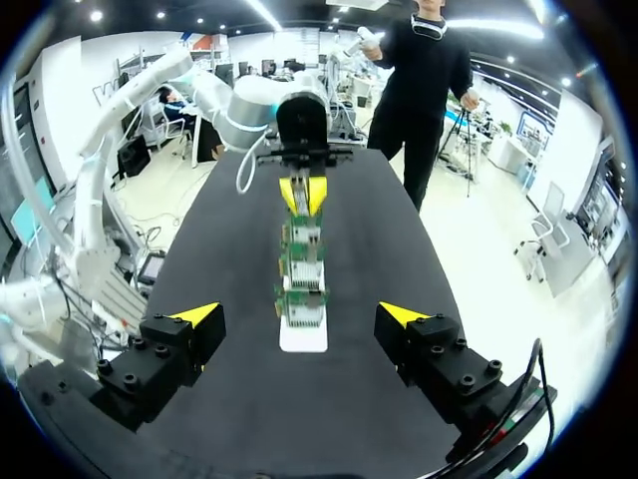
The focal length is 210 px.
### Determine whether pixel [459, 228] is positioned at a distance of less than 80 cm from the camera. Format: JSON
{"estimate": false}

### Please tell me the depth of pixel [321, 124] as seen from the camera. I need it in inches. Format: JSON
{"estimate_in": 10.0}

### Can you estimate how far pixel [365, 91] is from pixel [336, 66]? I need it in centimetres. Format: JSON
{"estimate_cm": 293.2}

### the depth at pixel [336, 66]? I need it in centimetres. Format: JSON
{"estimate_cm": 195.4}

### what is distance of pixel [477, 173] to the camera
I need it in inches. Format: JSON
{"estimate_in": 87.4}

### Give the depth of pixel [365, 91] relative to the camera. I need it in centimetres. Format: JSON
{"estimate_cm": 423.0}

